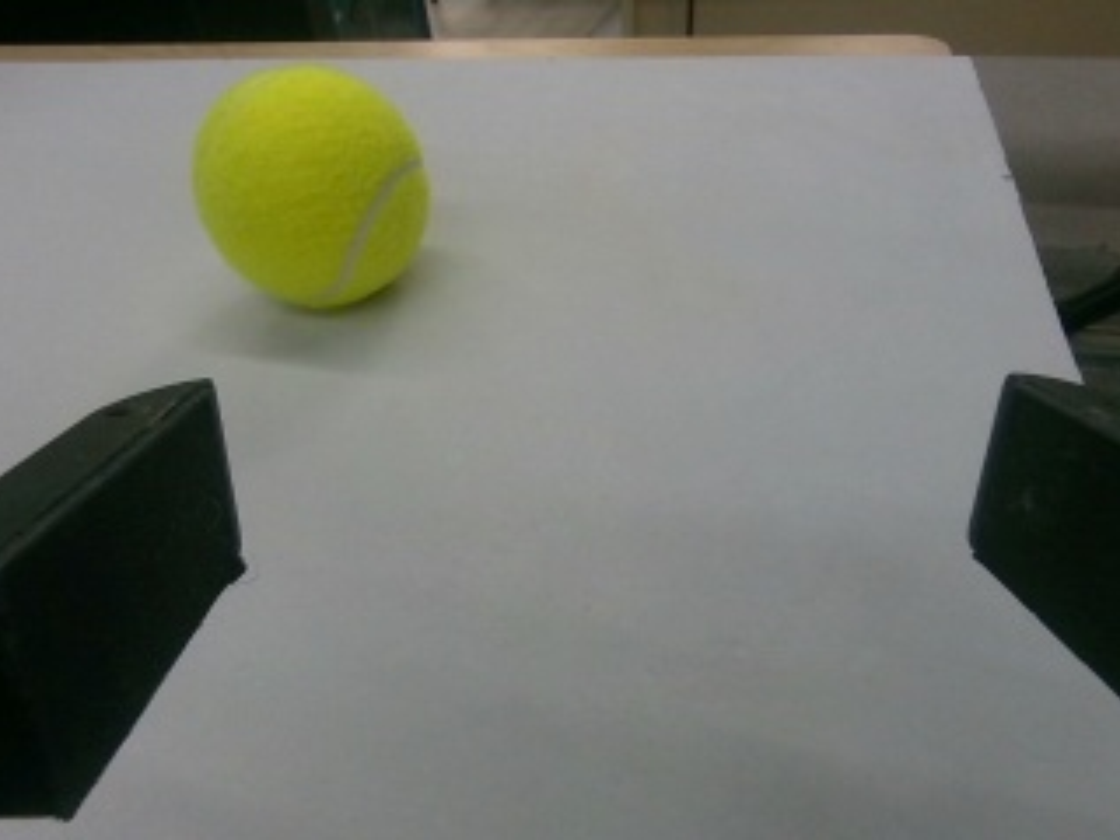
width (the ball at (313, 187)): 6.1 cm.
